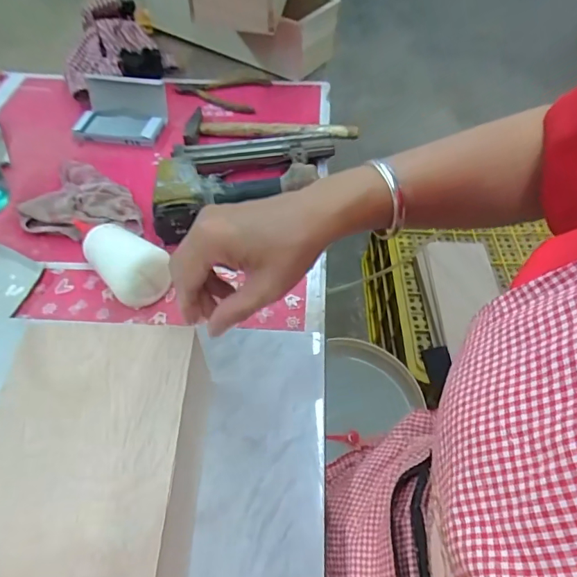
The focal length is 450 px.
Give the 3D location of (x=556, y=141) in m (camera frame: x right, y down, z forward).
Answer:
(0.177, -0.098, 0.295)

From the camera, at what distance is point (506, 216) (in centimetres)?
36.3

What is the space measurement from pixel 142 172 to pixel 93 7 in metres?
0.399

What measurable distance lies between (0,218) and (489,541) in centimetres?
61.4

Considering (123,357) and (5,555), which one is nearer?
(5,555)

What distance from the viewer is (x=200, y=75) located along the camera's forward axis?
75.4 centimetres

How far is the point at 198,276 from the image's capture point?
309 millimetres

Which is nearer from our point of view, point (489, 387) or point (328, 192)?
point (489, 387)

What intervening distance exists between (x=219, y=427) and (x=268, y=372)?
0.222 ft

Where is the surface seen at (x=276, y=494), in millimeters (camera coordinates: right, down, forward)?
(-10, 161, 348)

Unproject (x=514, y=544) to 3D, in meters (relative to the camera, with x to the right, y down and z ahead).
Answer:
(0.082, 0.092, 0.161)

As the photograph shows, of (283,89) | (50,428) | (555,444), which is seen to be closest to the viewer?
(555,444)

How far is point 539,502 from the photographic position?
0.157 metres

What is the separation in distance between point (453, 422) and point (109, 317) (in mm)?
370

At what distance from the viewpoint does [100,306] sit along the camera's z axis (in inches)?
18.55

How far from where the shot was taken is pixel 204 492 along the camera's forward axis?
0.342 m

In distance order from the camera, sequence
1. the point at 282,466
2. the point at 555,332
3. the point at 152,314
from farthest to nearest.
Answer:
1. the point at 152,314
2. the point at 282,466
3. the point at 555,332

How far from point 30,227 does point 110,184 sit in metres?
0.108

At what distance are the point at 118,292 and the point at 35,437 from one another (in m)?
0.181

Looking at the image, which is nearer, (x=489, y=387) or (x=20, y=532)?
(x=489, y=387)

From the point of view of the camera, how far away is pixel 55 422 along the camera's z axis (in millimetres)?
290

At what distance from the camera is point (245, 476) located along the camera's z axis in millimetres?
354

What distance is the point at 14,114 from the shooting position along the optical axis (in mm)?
700
